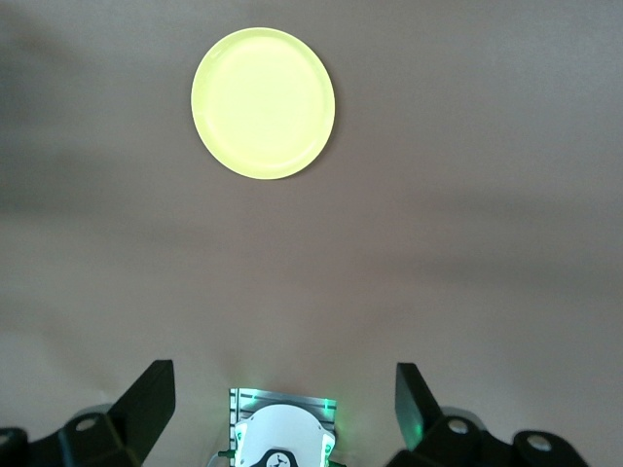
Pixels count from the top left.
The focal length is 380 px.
**Relative to the hand, does the yellow plate at (263, 99) fall on the left or right?
A: left
B: right**
A

**How far should I advance the hand so its fingertips are level with the yellow plate at (263, 99)?
A: 6.4 in
B: 29.6 in
C: 63.6 in
D: 13.8 in**
D

**How much do I need to move up or down, in my own frame, to center the gripper on the yellow plate at (263, 99)?
A: up by 7.7 in
B: down by 7.7 in**
A

